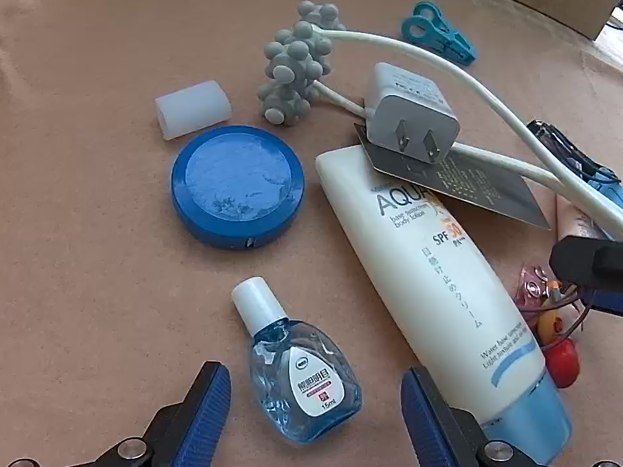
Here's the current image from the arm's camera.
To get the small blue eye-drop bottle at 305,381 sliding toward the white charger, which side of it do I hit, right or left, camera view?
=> left
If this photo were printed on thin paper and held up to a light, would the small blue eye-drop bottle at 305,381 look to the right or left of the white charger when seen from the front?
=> left
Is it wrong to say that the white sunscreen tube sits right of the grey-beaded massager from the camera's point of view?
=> no
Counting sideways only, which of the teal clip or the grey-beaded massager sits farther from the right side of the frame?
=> the grey-beaded massager
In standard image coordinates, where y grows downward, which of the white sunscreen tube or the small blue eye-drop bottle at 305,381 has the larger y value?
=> the small blue eye-drop bottle
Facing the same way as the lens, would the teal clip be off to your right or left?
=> right
